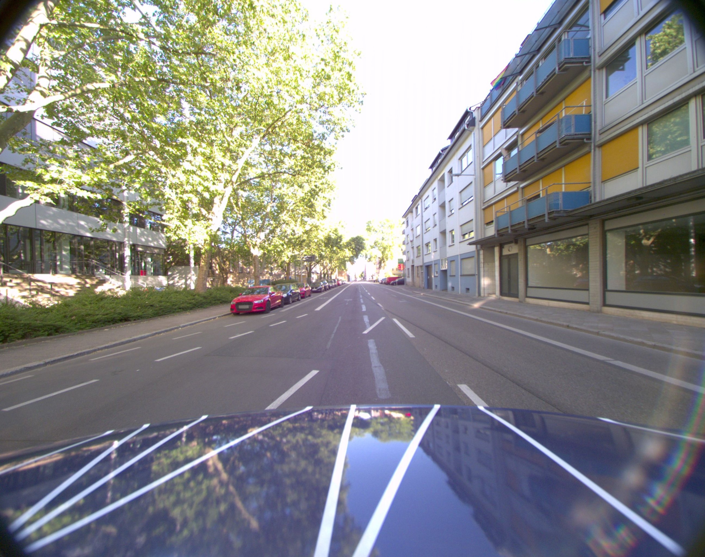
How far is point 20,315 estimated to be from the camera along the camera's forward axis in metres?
7.19

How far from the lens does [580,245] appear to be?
12.7 meters

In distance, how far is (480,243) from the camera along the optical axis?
15.5 m

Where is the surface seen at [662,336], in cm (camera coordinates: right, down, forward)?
(773, 139, 621)

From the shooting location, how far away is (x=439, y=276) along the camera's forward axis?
26.2m

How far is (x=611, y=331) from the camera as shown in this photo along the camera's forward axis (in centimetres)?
690

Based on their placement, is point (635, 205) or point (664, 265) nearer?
point (635, 205)

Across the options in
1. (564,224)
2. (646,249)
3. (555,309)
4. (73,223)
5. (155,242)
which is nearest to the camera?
(564,224)

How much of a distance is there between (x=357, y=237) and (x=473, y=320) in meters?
38.5

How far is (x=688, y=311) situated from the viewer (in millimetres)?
6570

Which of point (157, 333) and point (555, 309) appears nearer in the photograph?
point (157, 333)

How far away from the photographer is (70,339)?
24.4 ft

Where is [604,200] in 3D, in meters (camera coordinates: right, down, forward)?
(8.86, -2.84, 8.75)

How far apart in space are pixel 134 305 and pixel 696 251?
1201 inches

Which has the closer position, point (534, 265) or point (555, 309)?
point (555, 309)

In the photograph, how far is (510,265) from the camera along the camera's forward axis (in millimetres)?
14082

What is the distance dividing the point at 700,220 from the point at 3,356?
706 inches

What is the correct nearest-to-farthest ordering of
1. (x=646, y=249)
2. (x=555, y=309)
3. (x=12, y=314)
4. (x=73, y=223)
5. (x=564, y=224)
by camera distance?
1. (x=12, y=314)
2. (x=564, y=224)
3. (x=555, y=309)
4. (x=646, y=249)
5. (x=73, y=223)

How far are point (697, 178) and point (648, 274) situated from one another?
10.5m

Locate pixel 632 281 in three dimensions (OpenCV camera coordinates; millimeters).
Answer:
(14328, 6, 12743)

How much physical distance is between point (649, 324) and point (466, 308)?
6.77 meters

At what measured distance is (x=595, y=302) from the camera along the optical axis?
901 cm

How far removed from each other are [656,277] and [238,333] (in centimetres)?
2001
